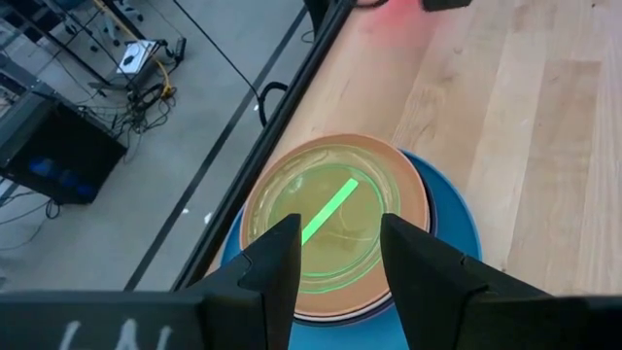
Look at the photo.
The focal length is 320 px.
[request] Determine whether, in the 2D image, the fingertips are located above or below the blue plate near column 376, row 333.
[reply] The fingertips appear above the blue plate near column 376, row 333 in the 2D image.
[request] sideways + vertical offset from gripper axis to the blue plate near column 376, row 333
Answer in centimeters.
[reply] Shift 4.3 centimeters right and 16.2 centimeters down.
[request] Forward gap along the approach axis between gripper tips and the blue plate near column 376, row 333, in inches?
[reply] Estimated 4.4 inches.
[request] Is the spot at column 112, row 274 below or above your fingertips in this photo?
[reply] In the photo, the spot at column 112, row 274 is below the fingertips.
